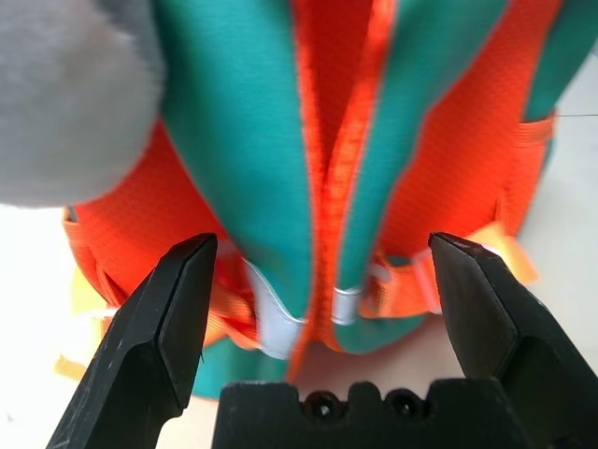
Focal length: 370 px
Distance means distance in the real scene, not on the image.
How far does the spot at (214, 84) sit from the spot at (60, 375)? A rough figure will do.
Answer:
Around 211 mm
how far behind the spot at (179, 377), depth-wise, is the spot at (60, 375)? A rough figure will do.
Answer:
Around 129 mm
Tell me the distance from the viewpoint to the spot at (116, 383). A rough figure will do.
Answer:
Around 68 mm
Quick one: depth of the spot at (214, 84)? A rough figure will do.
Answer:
Around 94 mm
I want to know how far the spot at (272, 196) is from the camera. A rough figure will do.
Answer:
Around 109 mm
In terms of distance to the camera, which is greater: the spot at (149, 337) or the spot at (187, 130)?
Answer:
The spot at (187, 130)
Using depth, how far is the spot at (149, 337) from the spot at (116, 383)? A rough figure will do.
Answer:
Around 11 mm
